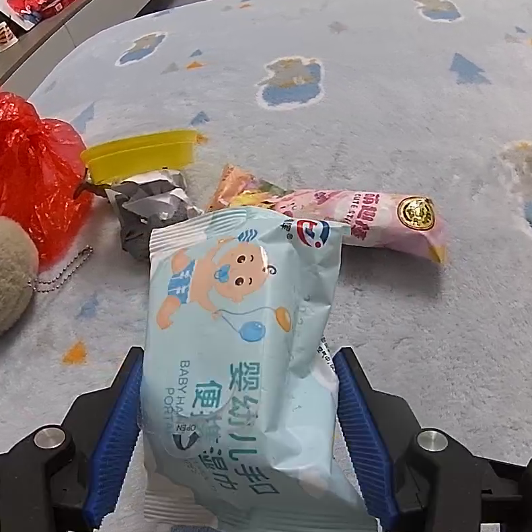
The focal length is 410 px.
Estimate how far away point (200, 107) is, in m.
0.32
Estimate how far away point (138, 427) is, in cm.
10.4
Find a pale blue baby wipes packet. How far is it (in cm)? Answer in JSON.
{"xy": [239, 387], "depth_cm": 9.4}
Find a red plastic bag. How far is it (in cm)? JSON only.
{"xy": [30, 156], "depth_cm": 24.2}
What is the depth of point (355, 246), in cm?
20.4
